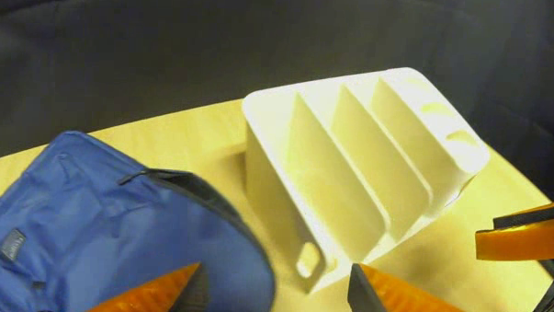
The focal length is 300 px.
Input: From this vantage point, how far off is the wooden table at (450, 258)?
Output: 41.5 cm
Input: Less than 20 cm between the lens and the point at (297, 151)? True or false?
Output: False
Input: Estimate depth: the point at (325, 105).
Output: 48.5 cm
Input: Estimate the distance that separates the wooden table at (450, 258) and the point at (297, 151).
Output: 34.4 cm
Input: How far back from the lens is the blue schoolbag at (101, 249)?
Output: 28.8 cm
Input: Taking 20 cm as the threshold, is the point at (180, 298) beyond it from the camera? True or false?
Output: False
